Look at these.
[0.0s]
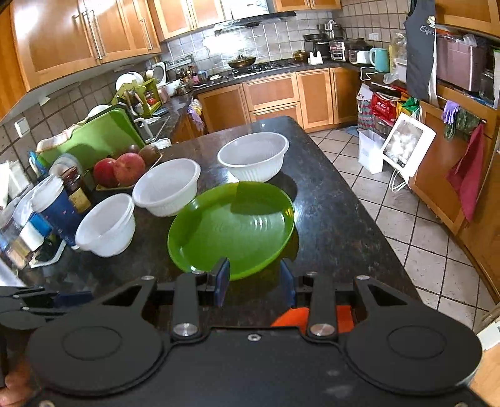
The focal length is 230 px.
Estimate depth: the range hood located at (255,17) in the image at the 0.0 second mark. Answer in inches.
Somewhere near 76.4 in.
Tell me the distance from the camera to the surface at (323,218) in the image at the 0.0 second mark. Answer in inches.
It's 12.9 in away.
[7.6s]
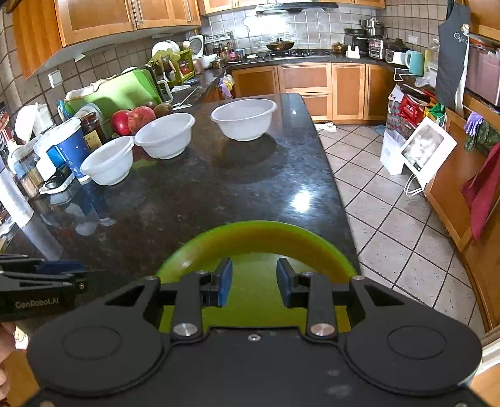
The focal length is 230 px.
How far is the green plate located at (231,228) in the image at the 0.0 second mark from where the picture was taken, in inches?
13.7 in or so.
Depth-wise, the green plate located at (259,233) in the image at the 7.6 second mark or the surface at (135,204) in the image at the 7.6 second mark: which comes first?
It looks like the green plate located at (259,233) in the image at the 7.6 second mark is nearer.
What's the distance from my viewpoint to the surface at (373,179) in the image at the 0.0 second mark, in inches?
It's about 75.6 in away.
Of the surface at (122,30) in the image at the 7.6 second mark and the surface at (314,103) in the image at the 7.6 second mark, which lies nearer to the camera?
The surface at (122,30) in the image at the 7.6 second mark sits closer.
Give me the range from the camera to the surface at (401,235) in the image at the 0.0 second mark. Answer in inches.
It's 55.9 in away.
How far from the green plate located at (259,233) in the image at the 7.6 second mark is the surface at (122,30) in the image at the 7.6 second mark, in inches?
That's roughly 53.2 in.
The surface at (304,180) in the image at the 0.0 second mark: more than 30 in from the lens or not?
no
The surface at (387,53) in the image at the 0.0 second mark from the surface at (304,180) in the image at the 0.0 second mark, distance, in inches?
Roughly 80.0 in in a straight line.
